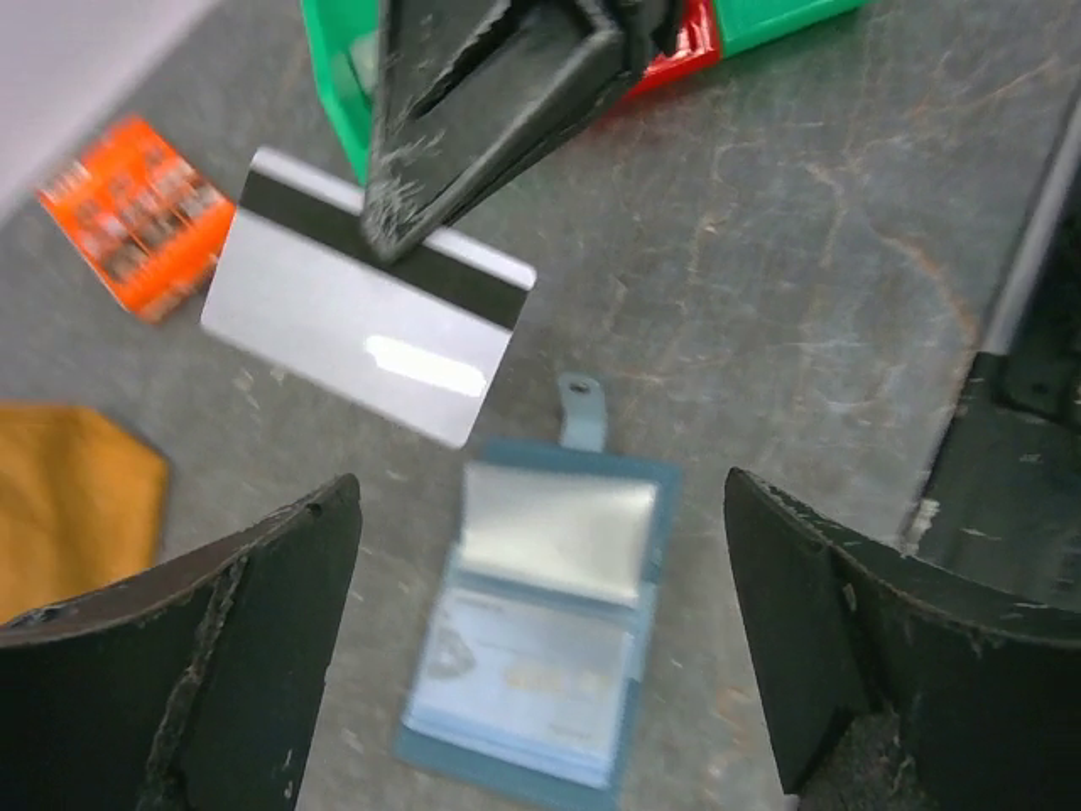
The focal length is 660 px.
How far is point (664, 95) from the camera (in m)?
0.445
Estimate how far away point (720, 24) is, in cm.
40.3
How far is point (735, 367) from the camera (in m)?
0.348
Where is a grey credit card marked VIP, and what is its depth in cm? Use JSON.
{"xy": [407, 338], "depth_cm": 17.9}
